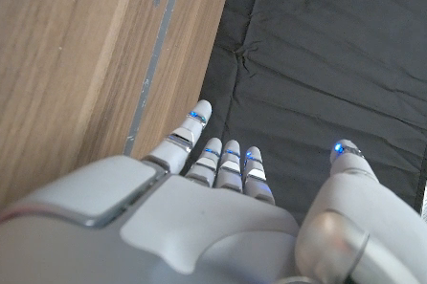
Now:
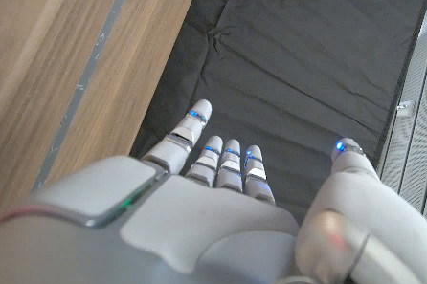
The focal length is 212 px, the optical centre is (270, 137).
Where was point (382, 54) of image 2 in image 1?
[421, 43]
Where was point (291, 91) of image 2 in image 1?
[325, 98]
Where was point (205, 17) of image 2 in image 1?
[232, 37]
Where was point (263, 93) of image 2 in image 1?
[296, 104]
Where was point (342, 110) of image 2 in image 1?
[382, 110]
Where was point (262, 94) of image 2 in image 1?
[295, 105]
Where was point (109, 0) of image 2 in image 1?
[151, 45]
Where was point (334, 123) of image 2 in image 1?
[375, 126]
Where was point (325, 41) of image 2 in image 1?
[356, 39]
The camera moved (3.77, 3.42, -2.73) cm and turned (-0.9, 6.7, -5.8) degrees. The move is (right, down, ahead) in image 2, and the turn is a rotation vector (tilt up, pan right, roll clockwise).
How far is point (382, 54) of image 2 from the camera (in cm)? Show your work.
Same point in image 1: (421, 43)
Lens distortion: small, but non-square pixels can throw off triangulation
Estimated depth ~ 89.2 cm
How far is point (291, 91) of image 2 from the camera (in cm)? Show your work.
Same point in image 1: (325, 98)
Lens distortion: small
With the camera's turn undone = (325, 98) rotated by (0.9, -6.7, 5.8) degrees = (303, 100)
Disparity in x = 303 - 291 = 12 px
Pixels from centre = 303 - 270 = 33 px
Depth = (focal length * move right - pixels from centre * move ahead) / disparity = (212 * 3.77 - 33 * (-2.73)) / 12 = (799.24 - (-90.09)) / 12 = 889.33 / 12 = 74.1 cm
